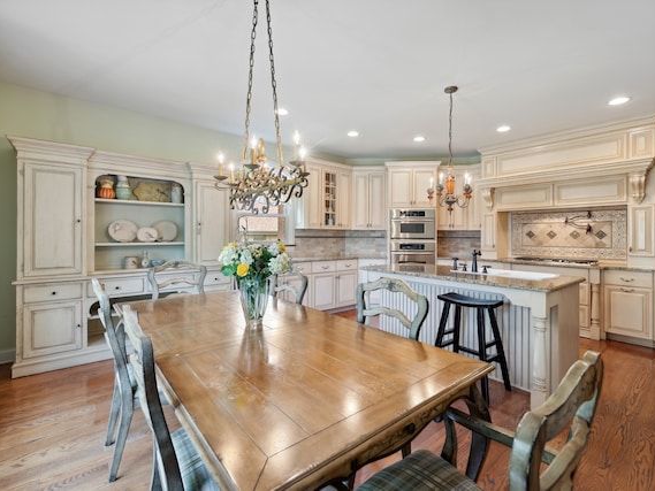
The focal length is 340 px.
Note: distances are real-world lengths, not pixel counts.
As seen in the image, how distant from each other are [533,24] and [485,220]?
3.37m

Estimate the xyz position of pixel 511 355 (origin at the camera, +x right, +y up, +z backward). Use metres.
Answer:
(1.52, -0.91, -2.76)

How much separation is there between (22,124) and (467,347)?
15.3 ft

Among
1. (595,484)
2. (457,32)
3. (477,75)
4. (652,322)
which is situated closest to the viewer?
(595,484)

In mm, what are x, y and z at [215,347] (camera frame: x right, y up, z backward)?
(-510, -468, -1537)

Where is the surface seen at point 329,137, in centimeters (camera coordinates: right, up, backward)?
(3, 153, -473)

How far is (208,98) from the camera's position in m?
3.39

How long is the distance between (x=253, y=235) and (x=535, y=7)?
13.1ft

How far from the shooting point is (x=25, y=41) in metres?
2.45

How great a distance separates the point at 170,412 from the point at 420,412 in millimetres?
2078

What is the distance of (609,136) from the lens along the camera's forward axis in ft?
13.0

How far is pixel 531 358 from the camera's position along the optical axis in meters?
2.63

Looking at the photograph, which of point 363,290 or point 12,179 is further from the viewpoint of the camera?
point 12,179

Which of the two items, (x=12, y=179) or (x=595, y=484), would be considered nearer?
(x=595, y=484)

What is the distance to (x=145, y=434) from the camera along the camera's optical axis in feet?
6.95

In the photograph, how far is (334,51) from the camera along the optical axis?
2537 millimetres

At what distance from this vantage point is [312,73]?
2.88 m

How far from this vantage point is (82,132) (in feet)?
11.5

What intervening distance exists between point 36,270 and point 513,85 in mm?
4602

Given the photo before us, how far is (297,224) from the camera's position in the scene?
5.33 meters

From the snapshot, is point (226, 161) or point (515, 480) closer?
point (515, 480)

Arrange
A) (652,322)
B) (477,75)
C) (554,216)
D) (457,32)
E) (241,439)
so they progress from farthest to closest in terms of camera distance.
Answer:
(554,216), (652,322), (477,75), (457,32), (241,439)

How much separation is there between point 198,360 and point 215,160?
3.57 m
